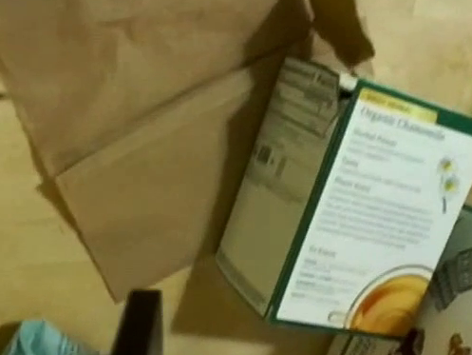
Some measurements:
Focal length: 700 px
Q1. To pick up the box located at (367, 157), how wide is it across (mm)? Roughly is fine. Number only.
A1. 100

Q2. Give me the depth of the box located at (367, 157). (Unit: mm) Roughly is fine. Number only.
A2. 294

